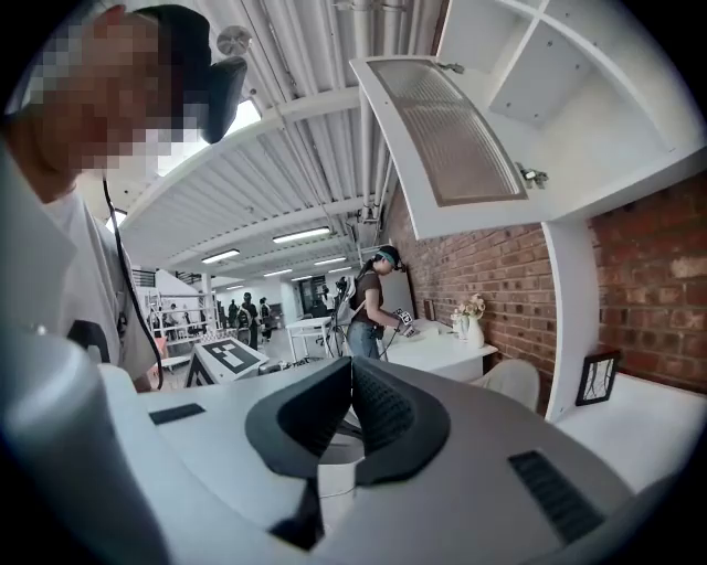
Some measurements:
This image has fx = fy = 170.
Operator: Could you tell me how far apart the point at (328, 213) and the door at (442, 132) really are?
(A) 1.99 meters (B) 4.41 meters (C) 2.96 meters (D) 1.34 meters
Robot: C
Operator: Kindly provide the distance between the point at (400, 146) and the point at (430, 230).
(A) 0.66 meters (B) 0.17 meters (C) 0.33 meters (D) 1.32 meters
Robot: B
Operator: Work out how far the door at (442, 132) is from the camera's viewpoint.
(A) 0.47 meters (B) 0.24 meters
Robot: B
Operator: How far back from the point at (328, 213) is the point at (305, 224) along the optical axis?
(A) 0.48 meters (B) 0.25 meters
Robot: A
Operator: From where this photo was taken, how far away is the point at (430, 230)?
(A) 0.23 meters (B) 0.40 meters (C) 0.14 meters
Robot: A
